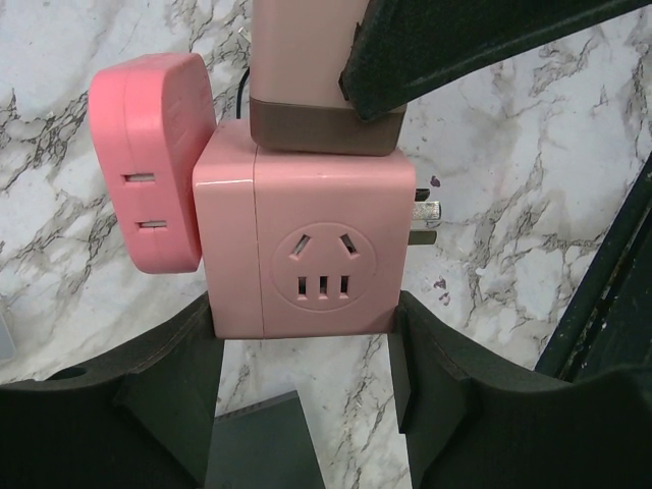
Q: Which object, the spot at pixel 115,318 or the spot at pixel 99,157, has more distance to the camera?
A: The spot at pixel 115,318
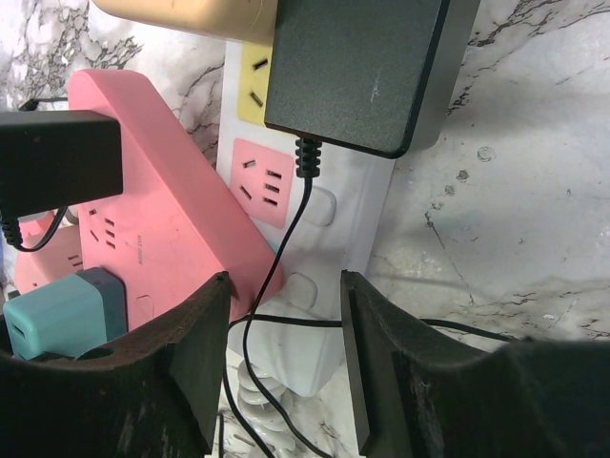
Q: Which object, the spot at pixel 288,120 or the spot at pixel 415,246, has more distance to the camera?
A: The spot at pixel 415,246
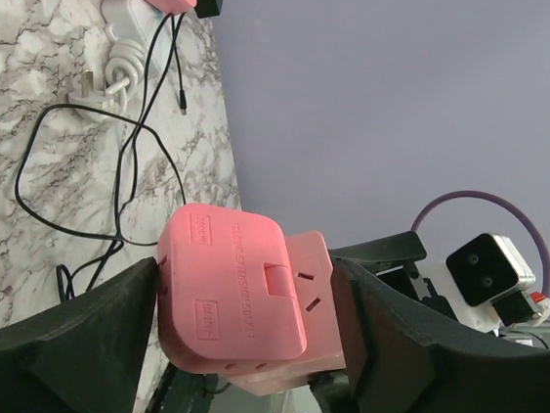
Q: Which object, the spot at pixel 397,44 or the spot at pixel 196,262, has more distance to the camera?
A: The spot at pixel 397,44
